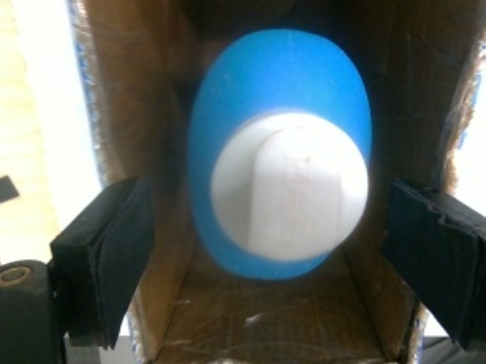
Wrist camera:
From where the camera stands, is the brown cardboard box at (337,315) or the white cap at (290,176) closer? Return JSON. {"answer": "white cap"}
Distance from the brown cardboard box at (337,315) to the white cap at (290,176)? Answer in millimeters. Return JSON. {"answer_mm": 109}
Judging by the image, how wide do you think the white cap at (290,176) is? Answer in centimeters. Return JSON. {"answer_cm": 3.0}
